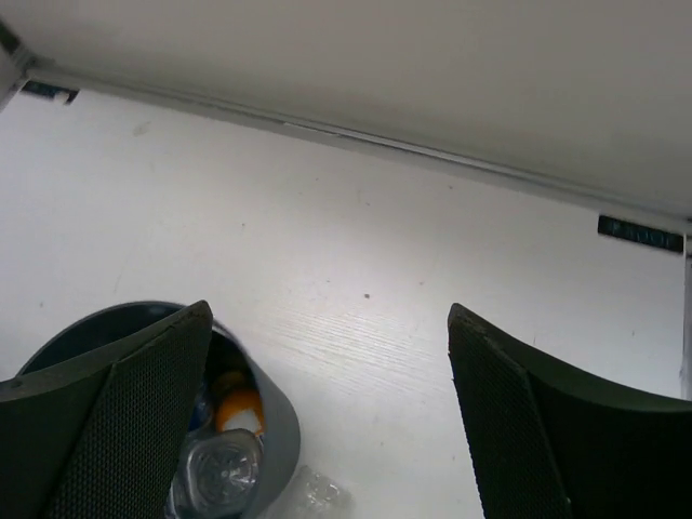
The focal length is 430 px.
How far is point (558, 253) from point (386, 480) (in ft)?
1.200

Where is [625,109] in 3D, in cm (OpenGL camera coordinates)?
(32.0, 17.9, -48.0)

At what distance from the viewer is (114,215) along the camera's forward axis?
630mm

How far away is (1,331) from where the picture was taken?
0.568 metres

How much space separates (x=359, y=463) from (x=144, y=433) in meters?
0.428

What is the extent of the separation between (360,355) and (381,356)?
26 millimetres

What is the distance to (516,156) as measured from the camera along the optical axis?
0.602 m

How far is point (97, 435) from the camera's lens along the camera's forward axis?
3.20 inches

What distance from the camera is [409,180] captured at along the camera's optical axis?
24.61 inches

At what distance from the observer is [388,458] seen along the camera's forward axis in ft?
1.577

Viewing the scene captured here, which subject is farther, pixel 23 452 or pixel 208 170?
pixel 208 170

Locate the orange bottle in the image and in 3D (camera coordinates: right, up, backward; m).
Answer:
(238, 411), at (-0.112, -0.151, -0.437)

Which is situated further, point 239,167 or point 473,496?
point 239,167

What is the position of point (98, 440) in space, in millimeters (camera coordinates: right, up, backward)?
(-48, -34, -82)

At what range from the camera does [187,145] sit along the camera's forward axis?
674mm

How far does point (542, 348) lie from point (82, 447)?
21.06 inches

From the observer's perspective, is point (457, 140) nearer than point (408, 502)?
No

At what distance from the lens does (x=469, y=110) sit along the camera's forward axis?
0.560m

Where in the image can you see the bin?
[279, 430]
